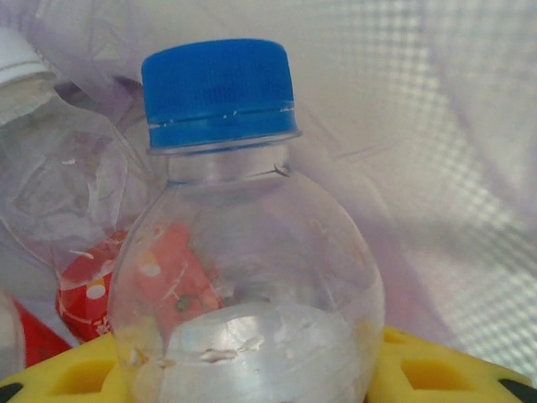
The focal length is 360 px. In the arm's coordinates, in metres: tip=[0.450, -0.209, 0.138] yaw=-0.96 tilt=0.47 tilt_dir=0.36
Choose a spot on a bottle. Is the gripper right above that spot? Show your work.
Bottle: at (222, 282)
Going straight down, the gripper lands at: (232, 267)
Error right in the image ≈ -0.010 m
Error up in the image ≈ 0.023 m, ignoring height (the point only appears below the landing spot because of the viewpoint)
Image right, in the arm's axes = (cos(yaw), sin(yaw)) = (cos(-0.96), sin(-0.96)) = (0.574, -0.819)
Image up, in the arm's axes = (-sin(yaw), cos(yaw)) = (0.819, 0.574)
Move = error right · image right + error up · image up = -0.010 · (0.574, -0.819) + 0.023 · (0.819, 0.574) = (0.013, 0.021) m
New position = tip + move = (0.450, -0.209) + (0.013, 0.021) = (0.463, -0.188) m
Length of the move = √(0.013² + 0.021²) = 0.025 m
Lined up (within 0.02 m)? 0.025 ≥ 0.02, so no
